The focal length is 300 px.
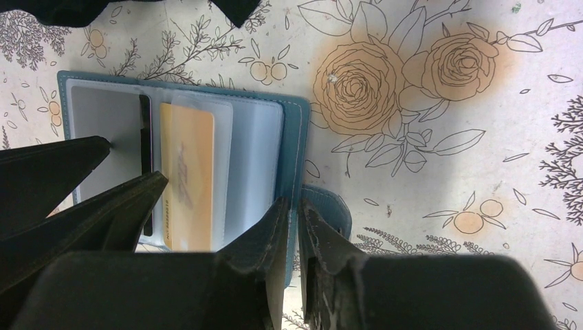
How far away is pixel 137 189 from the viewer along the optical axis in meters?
0.143

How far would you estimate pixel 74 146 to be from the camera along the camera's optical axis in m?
0.154

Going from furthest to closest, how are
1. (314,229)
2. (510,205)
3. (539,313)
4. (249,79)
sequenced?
(249,79), (510,205), (314,229), (539,313)

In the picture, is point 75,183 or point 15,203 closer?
point 15,203

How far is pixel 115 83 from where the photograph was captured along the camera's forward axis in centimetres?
16.9

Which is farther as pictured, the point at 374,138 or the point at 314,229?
the point at 374,138

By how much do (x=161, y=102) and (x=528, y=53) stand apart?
168 mm

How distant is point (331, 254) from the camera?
7.8 cm

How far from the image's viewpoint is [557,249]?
0.122 m

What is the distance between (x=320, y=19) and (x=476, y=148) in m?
0.087

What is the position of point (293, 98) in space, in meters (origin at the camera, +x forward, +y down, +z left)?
(0.143, -0.033, 0.001)

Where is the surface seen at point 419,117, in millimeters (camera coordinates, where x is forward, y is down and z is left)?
(128, -22, -54)

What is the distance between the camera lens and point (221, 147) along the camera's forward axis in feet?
0.488

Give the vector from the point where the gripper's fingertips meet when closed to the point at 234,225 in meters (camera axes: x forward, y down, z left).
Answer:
(0.013, 0.013, 0.032)

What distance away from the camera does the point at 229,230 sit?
0.163 metres

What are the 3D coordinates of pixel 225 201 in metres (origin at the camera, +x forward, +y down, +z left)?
(0.159, 0.018, 0.037)

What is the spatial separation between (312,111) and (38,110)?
0.192m

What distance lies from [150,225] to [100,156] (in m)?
0.050

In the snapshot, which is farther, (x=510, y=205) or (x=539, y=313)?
(x=510, y=205)

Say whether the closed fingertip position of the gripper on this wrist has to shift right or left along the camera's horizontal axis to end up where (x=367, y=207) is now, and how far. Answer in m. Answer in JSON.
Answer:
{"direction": "right", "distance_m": 0.036}

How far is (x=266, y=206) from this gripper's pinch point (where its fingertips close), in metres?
0.015

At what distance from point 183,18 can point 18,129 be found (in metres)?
0.161

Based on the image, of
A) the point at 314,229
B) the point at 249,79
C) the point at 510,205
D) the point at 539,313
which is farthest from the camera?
the point at 249,79

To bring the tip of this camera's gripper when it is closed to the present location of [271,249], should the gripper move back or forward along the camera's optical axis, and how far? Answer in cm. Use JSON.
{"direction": "back", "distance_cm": 6.1}

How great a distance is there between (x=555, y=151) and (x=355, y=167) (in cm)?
7.8

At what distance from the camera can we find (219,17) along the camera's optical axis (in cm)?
14.5

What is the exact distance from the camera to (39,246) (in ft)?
0.333
